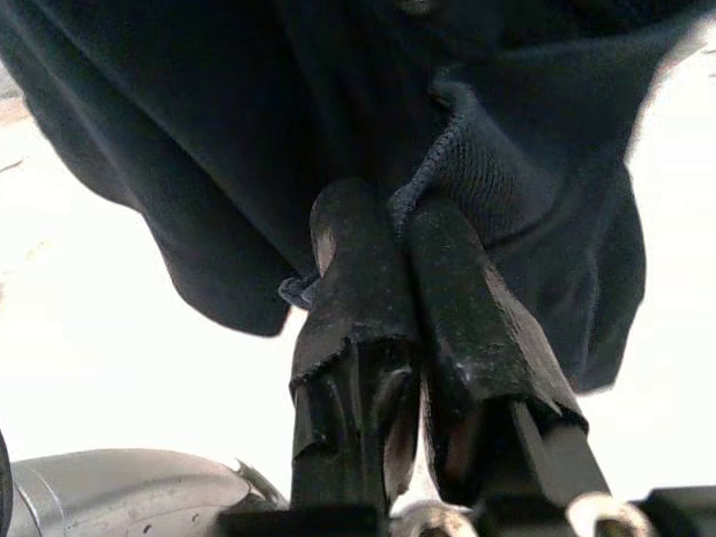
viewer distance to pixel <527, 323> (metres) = 0.062
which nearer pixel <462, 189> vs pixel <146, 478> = pixel <462, 189>
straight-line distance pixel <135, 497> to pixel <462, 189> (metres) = 0.314
